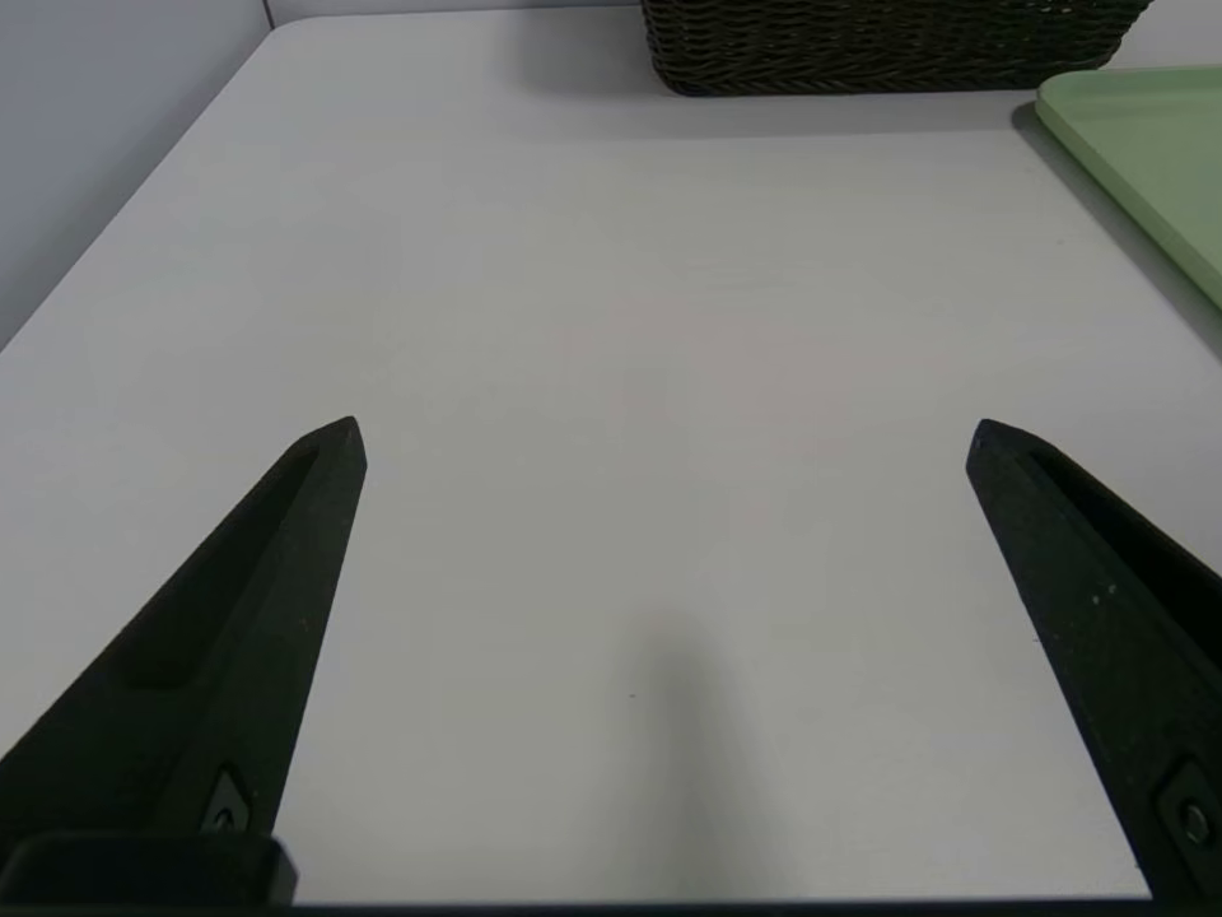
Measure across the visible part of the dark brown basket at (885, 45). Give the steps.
Physical span ≈ 23.8 cm
Opposite edges: (648, 48), (1118, 48)
Apparent span = 1118 - 648 = 470 px
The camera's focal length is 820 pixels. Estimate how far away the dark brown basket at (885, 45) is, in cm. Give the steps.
Depth = focal length × physical span / apparent span = 820 × 23.8 / 470 = 41.5 cm
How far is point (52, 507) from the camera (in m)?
0.244
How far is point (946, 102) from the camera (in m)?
0.420
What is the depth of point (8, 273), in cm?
33.0
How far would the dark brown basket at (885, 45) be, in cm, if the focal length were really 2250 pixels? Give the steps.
Depth = focal length × physical span / apparent span = 2250 × 23.8 / 470 = 113.9 cm
